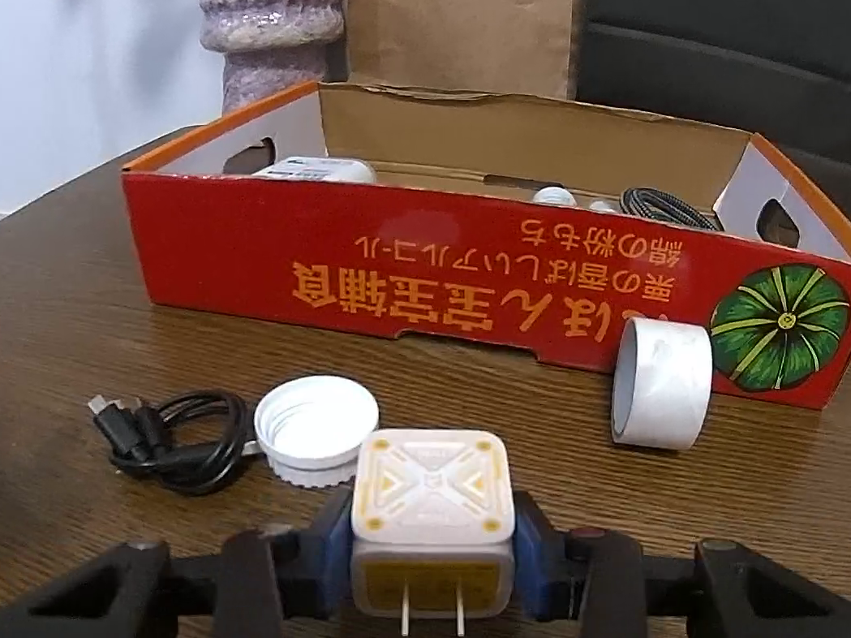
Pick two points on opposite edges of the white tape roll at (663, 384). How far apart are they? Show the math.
Actual span: about 4.3 cm
Edges: (655, 448), (668, 321)
Span in the image = sqrt((668 - 655)^2 + (448 - 321)^2) = 128 px
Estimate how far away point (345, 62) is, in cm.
54.2
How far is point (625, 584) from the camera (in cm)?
7.8
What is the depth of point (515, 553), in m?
0.12
